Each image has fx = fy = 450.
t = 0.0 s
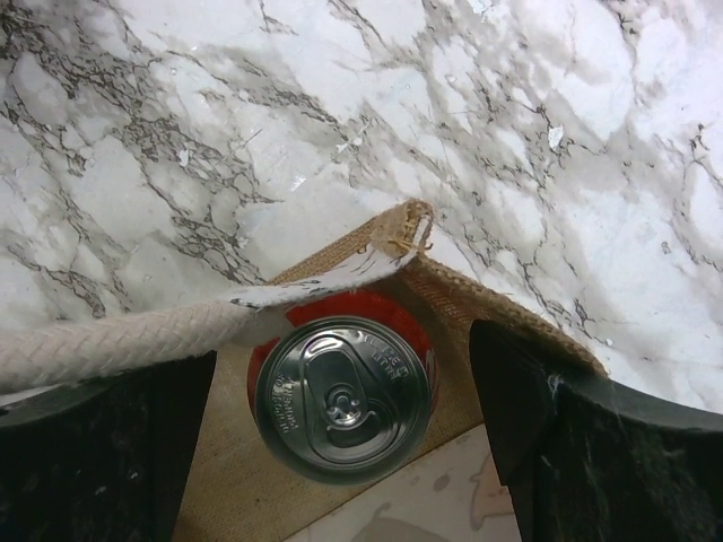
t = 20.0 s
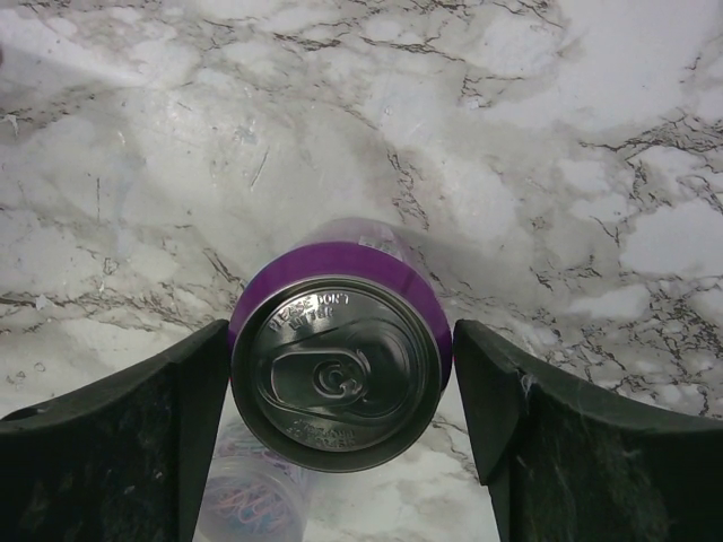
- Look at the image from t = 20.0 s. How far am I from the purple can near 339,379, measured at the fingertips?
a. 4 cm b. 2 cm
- a. 4 cm
